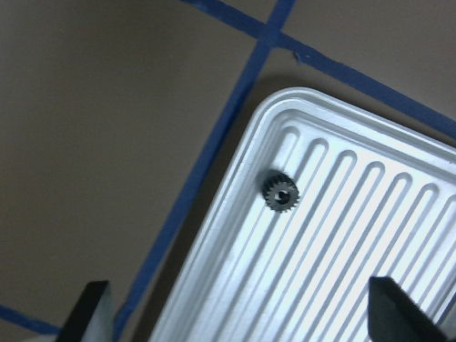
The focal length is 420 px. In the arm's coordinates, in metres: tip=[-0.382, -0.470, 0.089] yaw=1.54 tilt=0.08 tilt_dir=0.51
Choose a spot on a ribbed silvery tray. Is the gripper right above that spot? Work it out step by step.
Ribbed silvery tray: pixel (340, 282)
Spot straight below the gripper: (217, 197)
Gap right in the picture ≈ 0.083 m
Gap up in the picture ≈ -0.064 m
Picture right, in the arm's axes = (cos(yaw), sin(yaw)) = (cos(1.54), sin(1.54)) = (0.031, 1.000)
Picture up, in the arm's axes = (-sin(yaw), cos(yaw)) = (-1.000, 0.031)
Move = gap right * picture right + gap up * picture up = 0.083 * (0.031, 1.000) + (-0.064) * (-1.000, 0.031) = (0.067, 0.081) m
Target = tip + move = (-0.382, -0.470) + (0.067, 0.081) = (-0.315, -0.389) m
Distance to move = sqrt(0.067^2 + 0.081^2) = 0.105 m
Lined up (within 0.02 m)? 0.105 >= 0.02, so no
